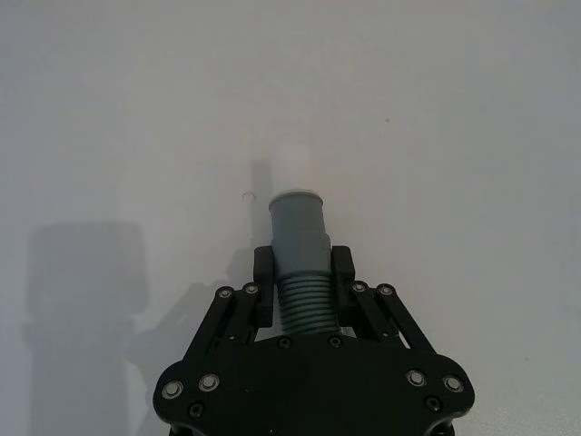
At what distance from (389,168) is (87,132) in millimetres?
169

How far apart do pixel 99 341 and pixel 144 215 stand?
6.1 cm

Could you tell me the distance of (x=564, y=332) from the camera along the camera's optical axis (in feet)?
0.554

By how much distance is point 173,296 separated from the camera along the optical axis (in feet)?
0.539

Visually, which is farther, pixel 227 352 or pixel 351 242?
pixel 351 242

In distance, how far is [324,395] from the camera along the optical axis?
9.5 centimetres

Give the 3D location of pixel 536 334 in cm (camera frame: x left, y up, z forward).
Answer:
(-11.8, -5.5, 16.8)

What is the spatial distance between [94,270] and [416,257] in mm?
155

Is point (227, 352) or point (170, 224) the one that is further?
point (170, 224)

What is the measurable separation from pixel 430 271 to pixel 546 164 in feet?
0.331

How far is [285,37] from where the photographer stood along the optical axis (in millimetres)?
236

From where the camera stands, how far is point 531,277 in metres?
0.179

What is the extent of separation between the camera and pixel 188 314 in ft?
0.532

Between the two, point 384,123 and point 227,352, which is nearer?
point 227,352

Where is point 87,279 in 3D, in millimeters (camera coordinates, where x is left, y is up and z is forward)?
(94, -28, 164)

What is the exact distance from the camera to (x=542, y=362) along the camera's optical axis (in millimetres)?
163

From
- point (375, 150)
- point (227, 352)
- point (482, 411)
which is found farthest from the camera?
point (375, 150)

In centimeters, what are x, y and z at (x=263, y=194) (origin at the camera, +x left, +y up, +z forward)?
(1.4, 1.3, 18.8)

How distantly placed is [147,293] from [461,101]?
0.211 meters

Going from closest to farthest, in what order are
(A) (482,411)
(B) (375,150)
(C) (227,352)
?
(C) (227,352) → (A) (482,411) → (B) (375,150)

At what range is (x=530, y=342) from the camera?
0.545 feet

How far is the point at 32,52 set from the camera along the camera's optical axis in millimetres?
222

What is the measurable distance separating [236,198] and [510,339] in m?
0.149
